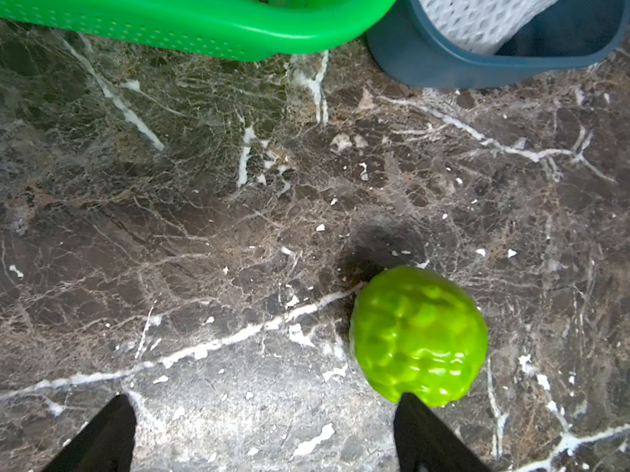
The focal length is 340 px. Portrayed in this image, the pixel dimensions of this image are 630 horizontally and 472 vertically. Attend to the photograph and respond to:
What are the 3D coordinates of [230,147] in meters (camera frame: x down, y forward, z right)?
(-0.055, 0.218, -0.058)

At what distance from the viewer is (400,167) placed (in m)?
0.265

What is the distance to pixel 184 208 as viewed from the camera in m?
0.208

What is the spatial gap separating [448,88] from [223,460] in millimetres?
291

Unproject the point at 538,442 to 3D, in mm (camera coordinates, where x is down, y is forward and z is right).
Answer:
(151, 307, 171)

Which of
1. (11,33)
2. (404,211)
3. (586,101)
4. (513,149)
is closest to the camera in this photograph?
(11,33)

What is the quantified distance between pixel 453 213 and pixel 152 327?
0.755ft

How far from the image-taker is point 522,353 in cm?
30.3

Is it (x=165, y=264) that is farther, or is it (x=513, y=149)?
(x=513, y=149)

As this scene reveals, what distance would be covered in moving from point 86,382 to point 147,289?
0.202 ft

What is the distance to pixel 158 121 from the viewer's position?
20.2 cm

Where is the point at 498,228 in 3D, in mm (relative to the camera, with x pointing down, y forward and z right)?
(-6, 296, 141)

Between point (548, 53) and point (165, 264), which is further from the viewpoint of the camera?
point (548, 53)

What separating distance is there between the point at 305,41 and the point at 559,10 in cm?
23.9

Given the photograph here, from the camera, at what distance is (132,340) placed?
0.197 metres

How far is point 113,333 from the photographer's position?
0.193 meters

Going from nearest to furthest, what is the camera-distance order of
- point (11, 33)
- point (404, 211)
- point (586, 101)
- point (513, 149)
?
point (11, 33) < point (404, 211) < point (513, 149) < point (586, 101)

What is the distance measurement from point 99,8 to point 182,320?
16.2cm

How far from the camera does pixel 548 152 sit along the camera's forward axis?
31.4 centimetres

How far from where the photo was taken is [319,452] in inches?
9.52

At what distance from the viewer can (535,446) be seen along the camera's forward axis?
0.306m

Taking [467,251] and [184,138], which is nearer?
[184,138]

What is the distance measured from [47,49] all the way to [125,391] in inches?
7.89
